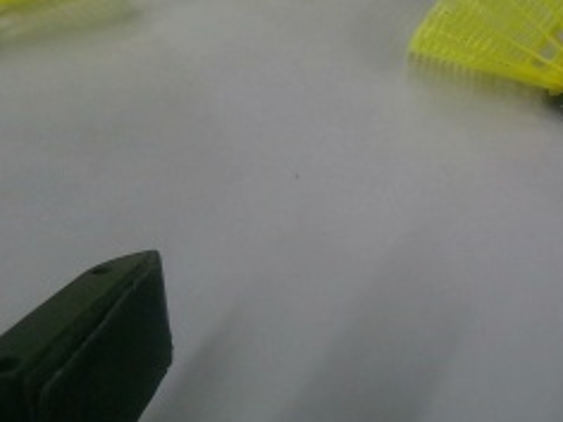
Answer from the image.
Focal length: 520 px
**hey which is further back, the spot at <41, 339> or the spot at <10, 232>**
The spot at <10, 232>

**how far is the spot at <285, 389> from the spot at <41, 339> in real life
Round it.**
7 centimeters

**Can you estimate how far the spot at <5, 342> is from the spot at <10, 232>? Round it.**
8 centimeters

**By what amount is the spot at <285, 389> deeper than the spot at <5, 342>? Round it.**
6 centimeters

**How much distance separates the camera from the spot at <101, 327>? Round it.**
7 centimeters

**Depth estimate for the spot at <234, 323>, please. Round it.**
13 centimeters

